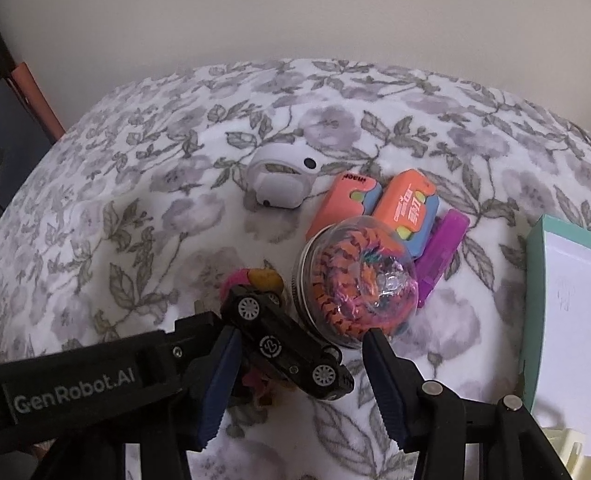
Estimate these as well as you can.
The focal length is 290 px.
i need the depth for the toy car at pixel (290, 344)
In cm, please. 11.5cm
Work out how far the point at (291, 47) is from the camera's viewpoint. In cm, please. 40.3cm
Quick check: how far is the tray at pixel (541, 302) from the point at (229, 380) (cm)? 17.4cm
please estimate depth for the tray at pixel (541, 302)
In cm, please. 12.1cm
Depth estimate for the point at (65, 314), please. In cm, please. 21.4cm
